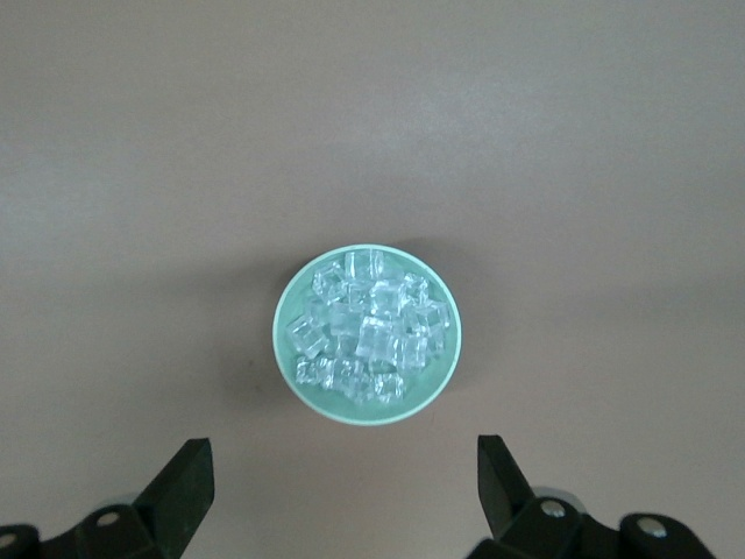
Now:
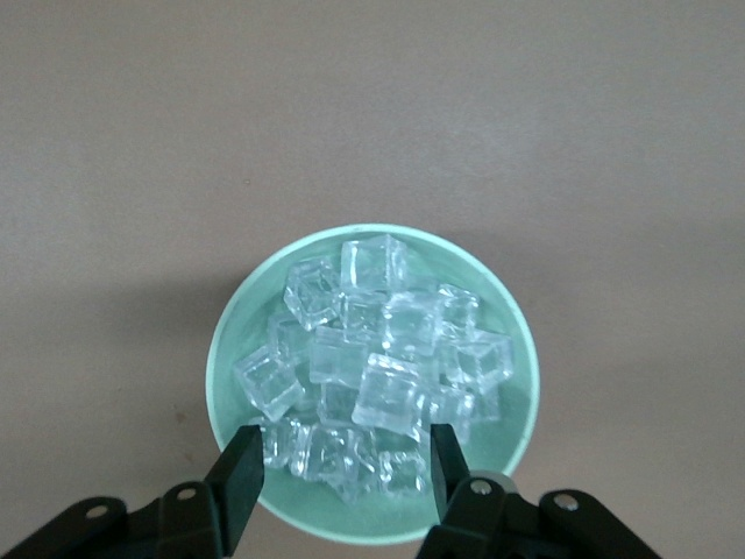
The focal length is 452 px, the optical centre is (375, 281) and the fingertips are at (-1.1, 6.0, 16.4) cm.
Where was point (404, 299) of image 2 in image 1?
[383, 285]
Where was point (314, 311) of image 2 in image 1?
[331, 294]
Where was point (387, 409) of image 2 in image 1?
[376, 348]
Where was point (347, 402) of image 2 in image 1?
[353, 345]
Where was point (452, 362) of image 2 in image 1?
[414, 320]
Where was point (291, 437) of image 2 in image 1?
[322, 367]
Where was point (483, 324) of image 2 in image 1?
[433, 296]
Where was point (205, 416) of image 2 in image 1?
[270, 358]
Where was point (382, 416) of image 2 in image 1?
[373, 352]
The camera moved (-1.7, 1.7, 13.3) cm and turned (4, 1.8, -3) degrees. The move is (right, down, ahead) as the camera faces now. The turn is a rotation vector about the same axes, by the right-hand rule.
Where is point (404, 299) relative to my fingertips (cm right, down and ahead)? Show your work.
Same point in image 1: (383, 285)
Lens distortion: small
With the camera's turn undone = (383, 285) rotated by (-4, -1.8, 3) degrees = (368, 317)
Shift in x = 368 − 404 = -36 px
Pixels from centre = 368 − 375 = -7 px
Depth = (focal length × move right − pixels from centre × move ahead) / shift = (452 × (-1.7) − (-7) × 13.3) / (-36) = (-768.4 − (-93.1)) / (-36) = -675.3 / (-36) = 18.8 cm
Right of the camera = (x − centre x) × depth / focal length = (404 − 375) × 18.8 / 452 = 1.2 cm
Down from the camera = (y − centre y) × depth / focal length = (299 − 281) × 18.8 / 452 = 0.7 cm
From the fingertips = (right, down, depth) − fingertips = (1.2, 0.7, 18.8) − (-1.1, 6.0, 16.4) = (2.3, -5.3, 2.4) cm
Between the fingers? no
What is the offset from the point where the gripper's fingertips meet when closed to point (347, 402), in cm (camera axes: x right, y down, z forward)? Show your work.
Same point in image 1: (353, 345)
Lens distortion: small
With the camera's turn undone = (353, 345) rotated by (-4, -1.8, 3) degrees = (334, 376)
Shift in y = 376 − 402 = -26 px
Pixels from centre = 376 − 281 = 95 px
Depth = (focal length × move down − pixels from centre × move ahead) / shift = (452 × 1.7 − 95 × 13.3) / (-26) = (768.4 − 1263.5) / (-26) = -495.1 / (-26) = 19.0 cm
Right of the camera = (x − centre x) × depth / focal length = (347 − 375) × 19.0 / 452 = -1.2 cm
Down from the camera = (y − centre y) × depth / focal length = (402 − 281) × 19.0 / 452 = 5.1 cm
From the fingertips = (right, down, depth) − fingertips = (-1.2, 5.1, 19.0) − (-1.1, 6.0, 16.4) = (-0.1, -0.9, 2.6) cm
Between the fingers? no
